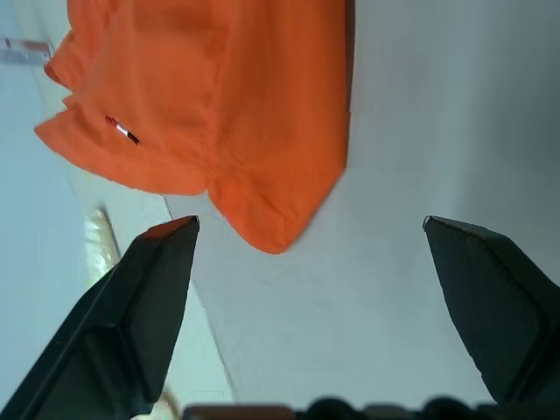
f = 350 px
The spot at pixel (490,298) has a depth from the camera of 0.073 meters.
Of the two, the spot at pixel (507,307) and the spot at pixel (531,31), the farther is the spot at pixel (531,31).
By my estimate, the spot at pixel (498,158) is 0.112 meters from the camera.
The spot at pixel (486,274) lies at roughly 0.074 meters from the camera.
The distance between the lens and the spot at pixel (228,69) is 0.158 meters.
The picture puts the spot at pixel (218,377) at a depth of 0.341 meters.
In the real scene, the spot at pixel (490,298) and the spot at pixel (228,69) are separated by 0.137 meters, point to point.
Straight-line distance, the spot at pixel (531,31) to the spot at pixel (498,158): 0.038 meters.
